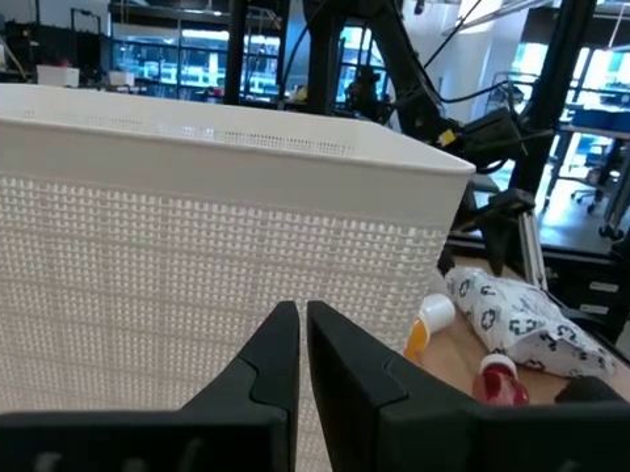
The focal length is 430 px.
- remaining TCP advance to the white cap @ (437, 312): 31.3 cm.
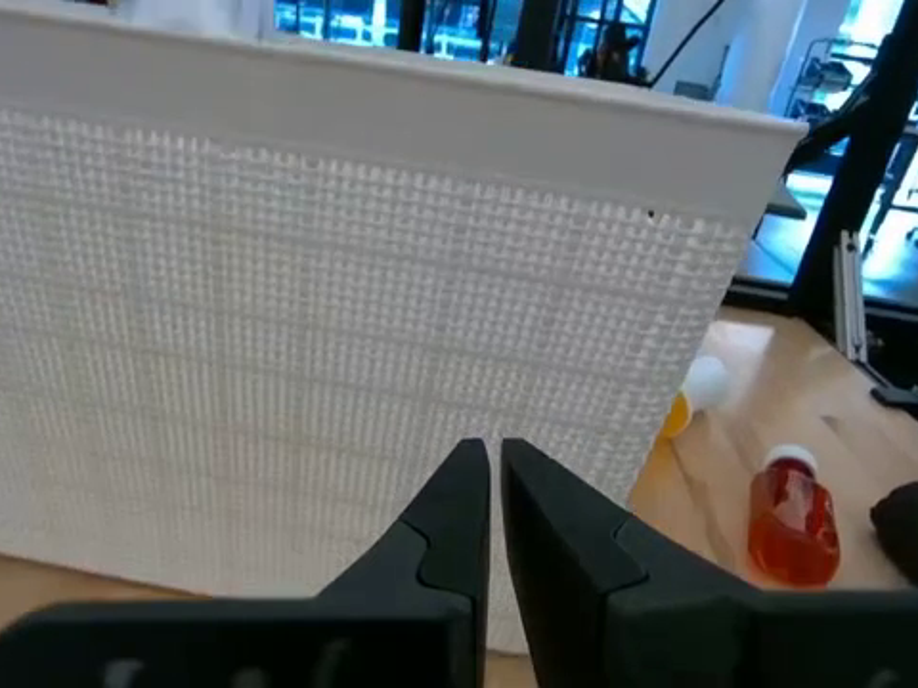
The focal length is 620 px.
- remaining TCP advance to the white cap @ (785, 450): 24.8 cm.
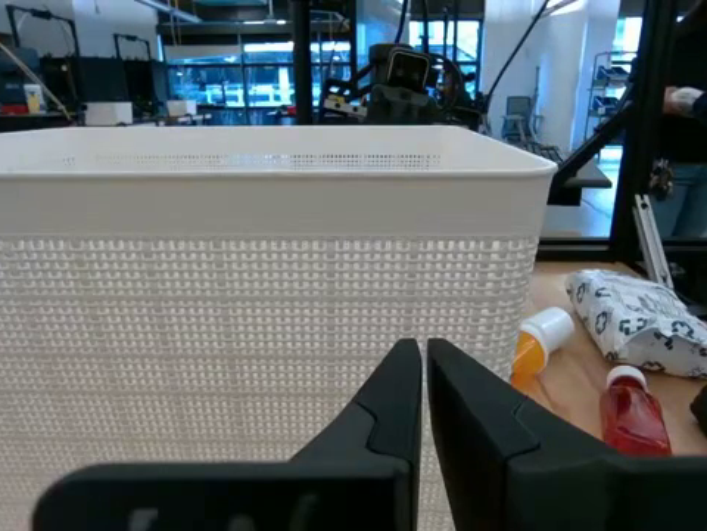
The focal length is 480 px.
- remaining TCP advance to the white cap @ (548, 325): 32.5 cm.
